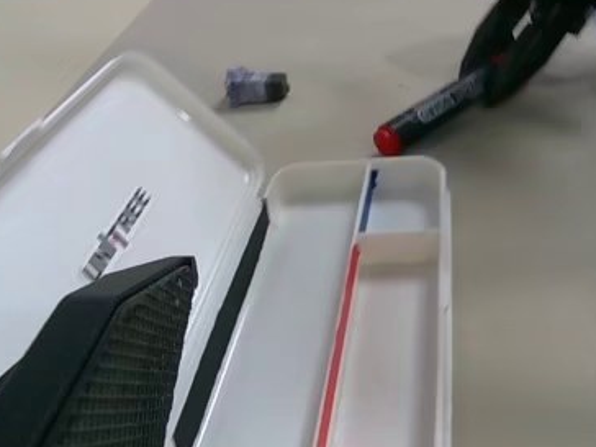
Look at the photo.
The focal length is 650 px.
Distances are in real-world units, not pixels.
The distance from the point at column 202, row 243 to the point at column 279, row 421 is 0.074 m.
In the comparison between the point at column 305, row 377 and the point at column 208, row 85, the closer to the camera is the point at column 305, row 377.
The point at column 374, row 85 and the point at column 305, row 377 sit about 0.208 m from each other.
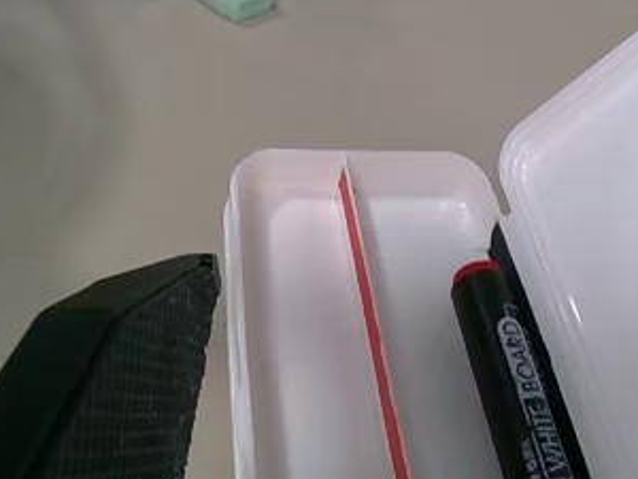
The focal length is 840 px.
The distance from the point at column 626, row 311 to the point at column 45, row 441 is 0.192 m.
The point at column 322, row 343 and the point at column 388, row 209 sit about 0.058 m from each other.
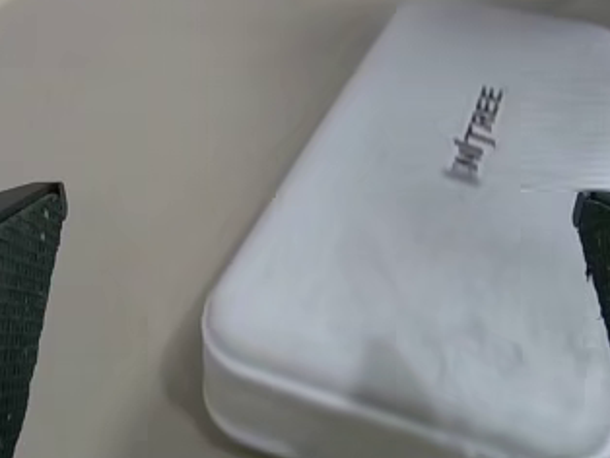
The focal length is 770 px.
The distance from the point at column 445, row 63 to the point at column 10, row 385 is 0.193 m.
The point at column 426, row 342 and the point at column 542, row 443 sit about 0.028 m from each other.
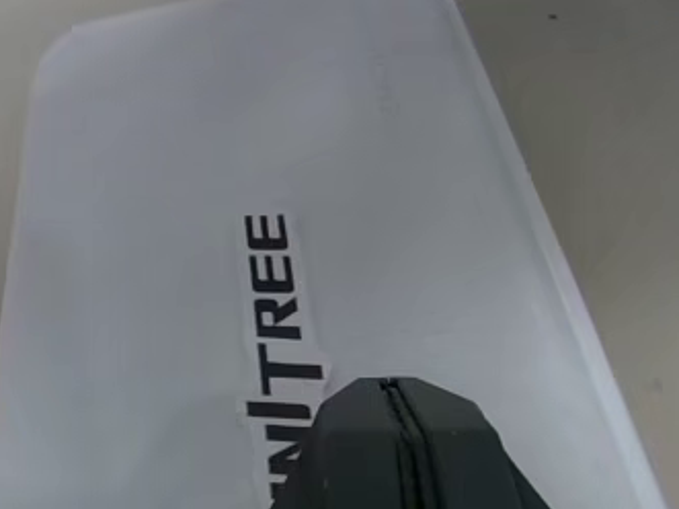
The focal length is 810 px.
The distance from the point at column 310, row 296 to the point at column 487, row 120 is 0.052 m.
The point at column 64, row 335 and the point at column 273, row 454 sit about 0.043 m from each other.
